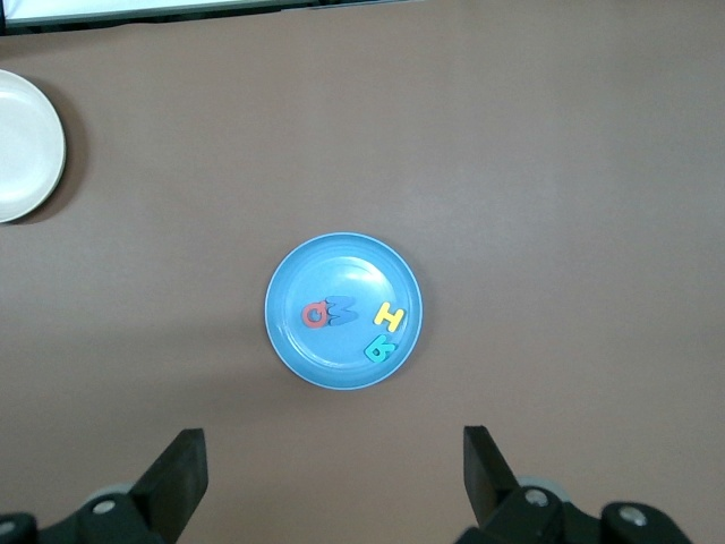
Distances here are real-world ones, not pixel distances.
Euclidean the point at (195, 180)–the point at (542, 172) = 45.2 cm
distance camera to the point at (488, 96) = 56.4 cm
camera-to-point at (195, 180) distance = 57.5 cm
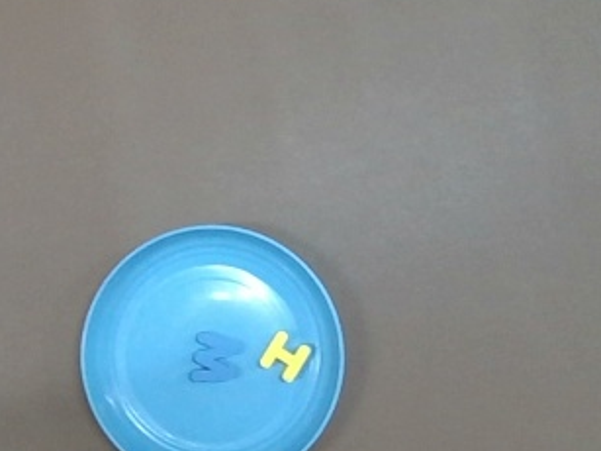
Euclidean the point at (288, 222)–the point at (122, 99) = 16.4 cm
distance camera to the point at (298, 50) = 60.2 cm
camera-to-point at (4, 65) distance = 58.9 cm
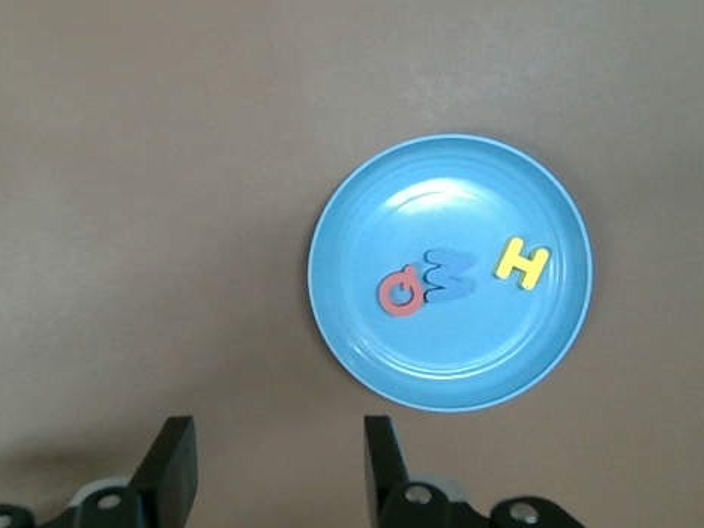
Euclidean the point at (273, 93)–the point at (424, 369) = 23.3 cm
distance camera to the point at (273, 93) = 42.2 cm
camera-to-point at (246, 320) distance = 44.7 cm
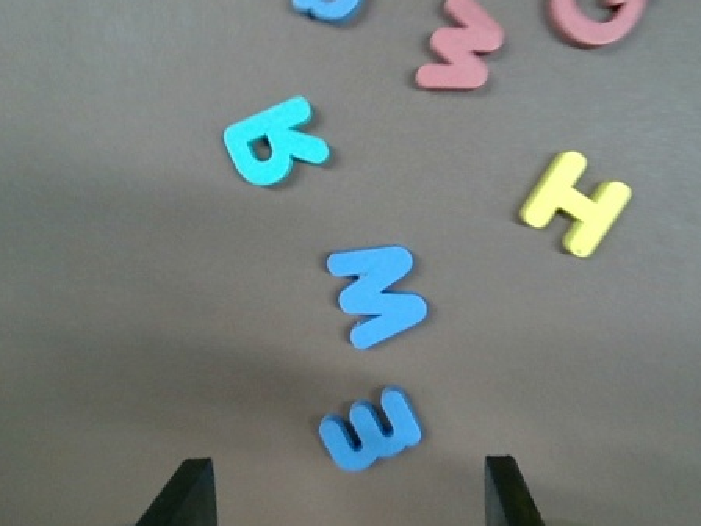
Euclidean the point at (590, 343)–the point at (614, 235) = 4.4 cm
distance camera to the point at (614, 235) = 22.9 cm
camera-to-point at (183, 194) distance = 23.9 cm
